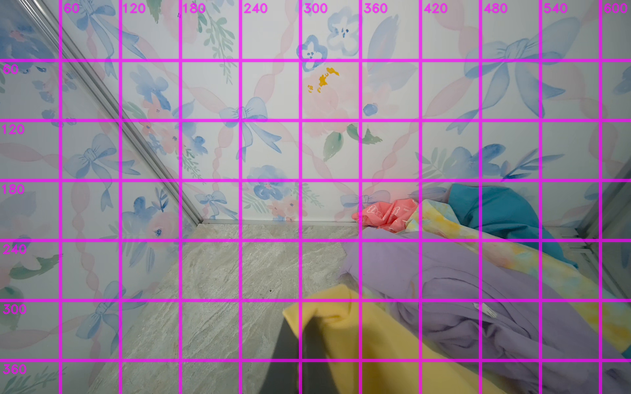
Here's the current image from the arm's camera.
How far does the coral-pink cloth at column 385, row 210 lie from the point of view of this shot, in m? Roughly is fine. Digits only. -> 0.63
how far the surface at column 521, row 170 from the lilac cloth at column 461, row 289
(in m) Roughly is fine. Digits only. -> 0.32
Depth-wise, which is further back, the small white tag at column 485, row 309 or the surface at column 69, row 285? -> surface at column 69, row 285
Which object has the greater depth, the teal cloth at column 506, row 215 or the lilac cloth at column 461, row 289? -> teal cloth
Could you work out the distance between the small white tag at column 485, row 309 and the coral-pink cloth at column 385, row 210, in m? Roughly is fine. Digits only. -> 0.31
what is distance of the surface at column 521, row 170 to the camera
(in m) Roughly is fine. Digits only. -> 0.49
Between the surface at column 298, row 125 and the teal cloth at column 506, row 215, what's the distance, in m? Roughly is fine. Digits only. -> 0.53
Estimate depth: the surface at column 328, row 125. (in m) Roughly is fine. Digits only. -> 0.55
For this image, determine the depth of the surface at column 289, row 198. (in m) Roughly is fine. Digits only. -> 0.74
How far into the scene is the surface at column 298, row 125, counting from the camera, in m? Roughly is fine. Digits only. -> 0.57
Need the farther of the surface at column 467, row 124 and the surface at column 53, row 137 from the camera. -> surface at column 53, row 137
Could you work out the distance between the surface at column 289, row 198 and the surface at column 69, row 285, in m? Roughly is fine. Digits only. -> 0.62
